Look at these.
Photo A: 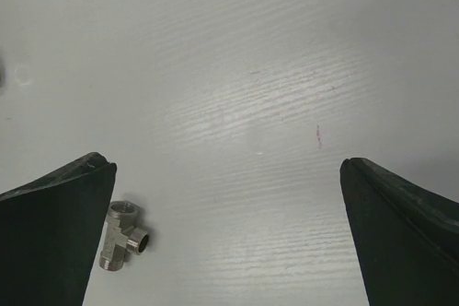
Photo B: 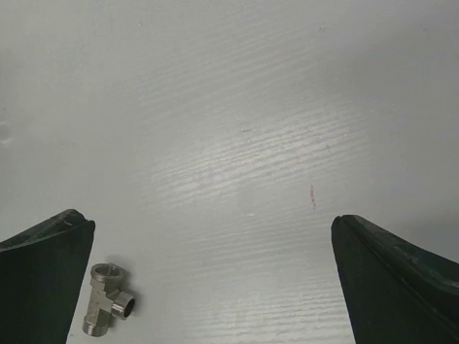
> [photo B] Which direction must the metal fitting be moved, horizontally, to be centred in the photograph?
right
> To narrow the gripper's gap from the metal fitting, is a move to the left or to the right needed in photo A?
left
